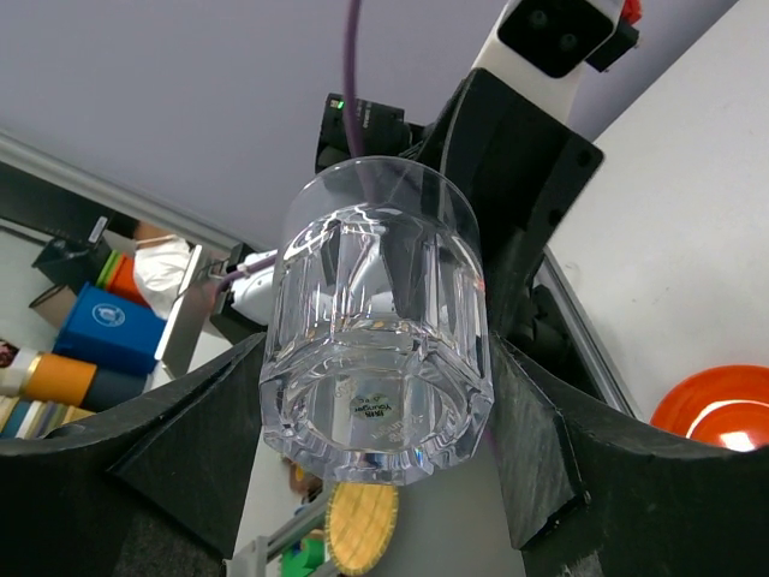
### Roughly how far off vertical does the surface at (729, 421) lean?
87°

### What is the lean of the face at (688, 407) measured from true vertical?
65°

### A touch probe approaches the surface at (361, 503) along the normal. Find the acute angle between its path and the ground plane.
87°

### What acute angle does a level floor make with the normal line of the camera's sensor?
27°

